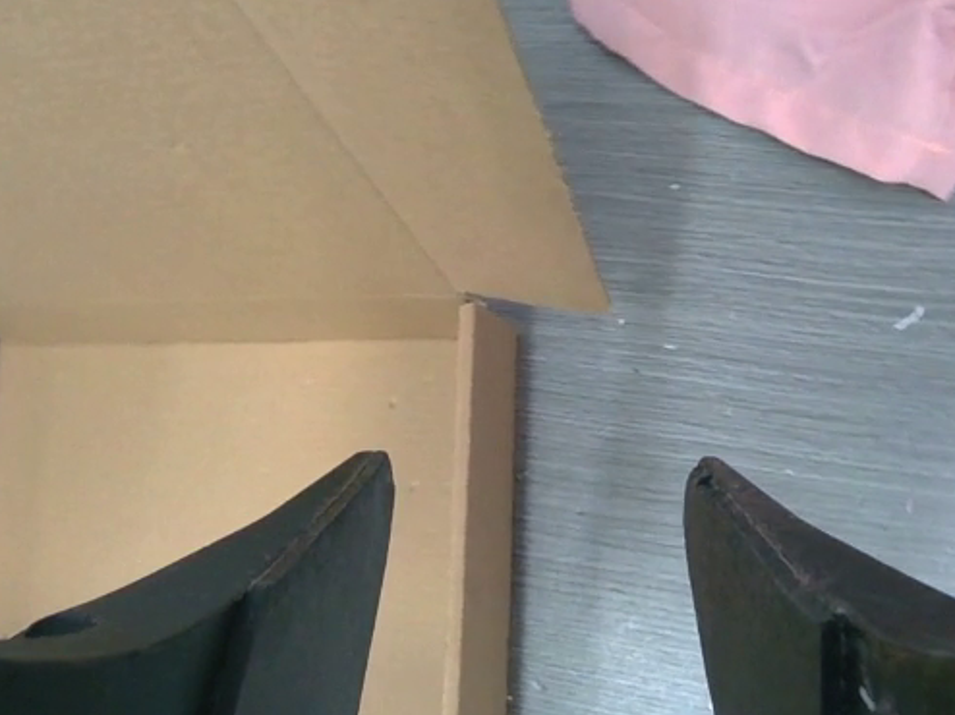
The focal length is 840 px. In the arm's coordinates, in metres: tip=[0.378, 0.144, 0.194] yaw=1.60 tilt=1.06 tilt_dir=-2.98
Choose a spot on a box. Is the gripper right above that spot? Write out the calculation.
Box: pixel (140, 124)
Spot straight below the gripper: (644, 498)
Gap right in the picture ≈ -0.094 m
Gap up in the picture ≈ 0.080 m
Picture right, in the arm's axes = (cos(yaw), sin(yaw)) = (cos(1.60), sin(1.60)) = (-0.029, 1.000)
Picture up, in the arm's axes = (-sin(yaw), cos(yaw)) = (-1.000, -0.029)
Move = gap right · picture right + gap up · picture up = -0.094 · (-0.029, 1.000) + 0.080 · (-1.000, -0.029) = (-0.077, -0.096) m
Target = tip + move = (0.378, 0.144) + (-0.077, -0.096) = (0.301, 0.048) m
Distance to move = √((-0.077)² + (-0.096)²) = 0.123 m
Lined up (within 0.02 m)? 0.123 ≥ 0.02, so no
